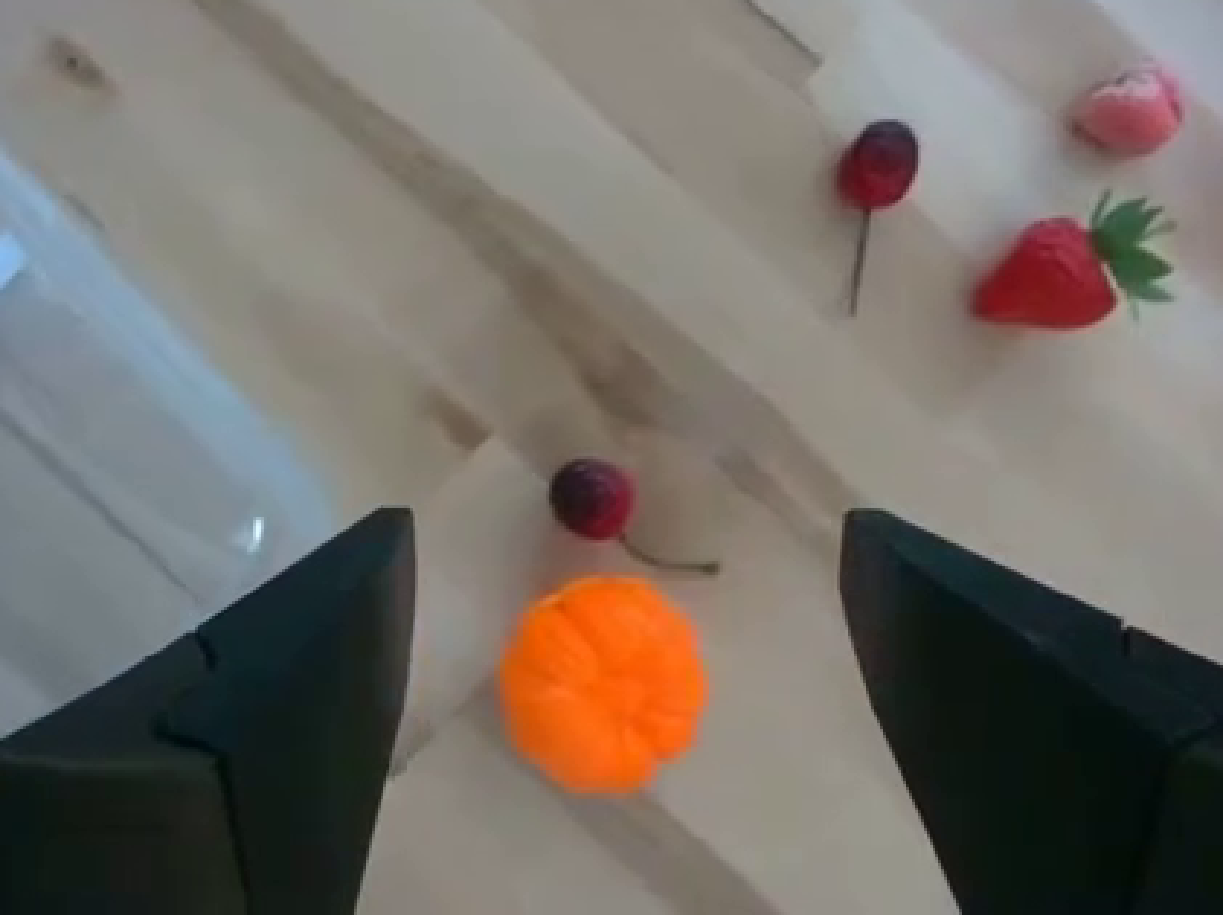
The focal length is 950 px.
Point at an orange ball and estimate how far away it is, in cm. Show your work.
Location: (605, 684)
Edges: (601, 579), (601, 791)
Size in the image = 791 − 579 = 212 px
Real size ≈ 5.0 cm
Distance from the camera = focal length × real size / size in the image = 950 × 5.0 / 212 = 22.4 cm
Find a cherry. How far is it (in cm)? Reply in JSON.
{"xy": [591, 495], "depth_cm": 24.4}
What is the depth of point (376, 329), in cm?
26.2
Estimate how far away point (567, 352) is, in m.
0.266
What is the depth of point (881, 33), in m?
0.278
